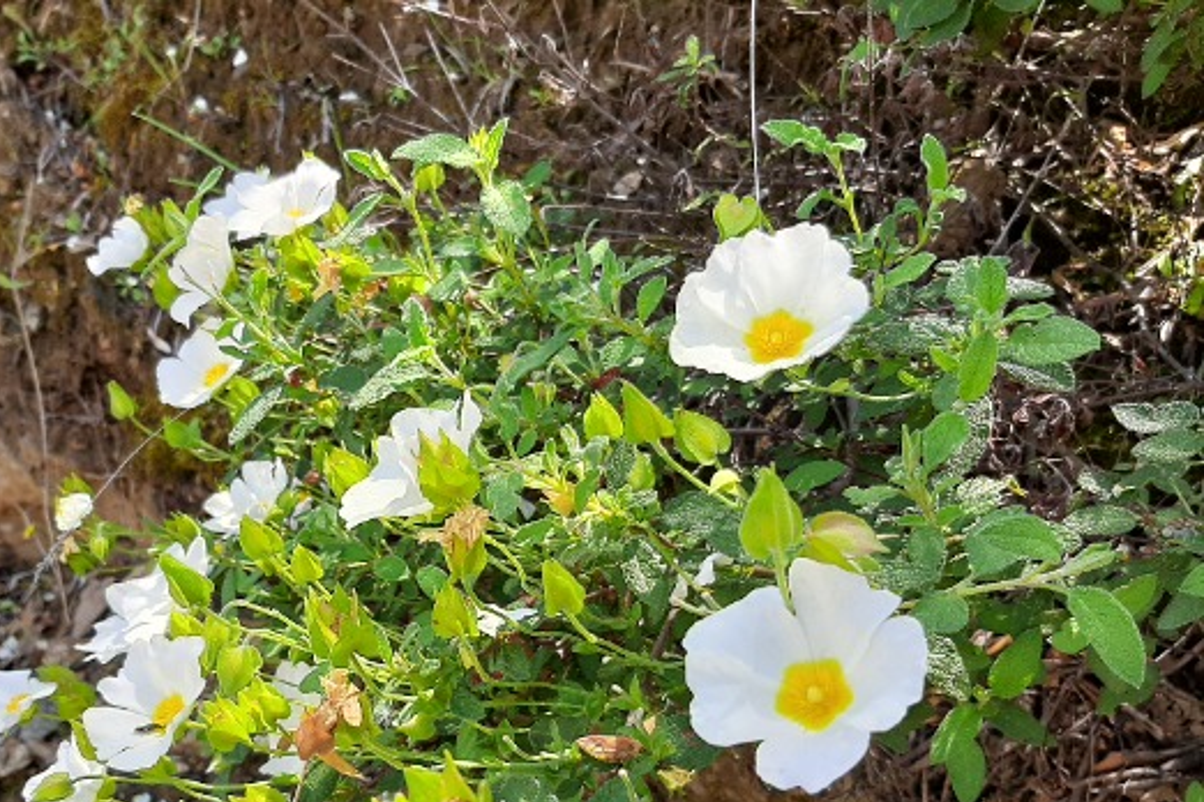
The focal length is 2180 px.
I'd like to know the width of the white flower seen at [806, 674]. A rough figure will do. 0.04 meters
What's the camera depth reading for the white flower seen at [806, 674]? A rough figure will do. 0.37 meters
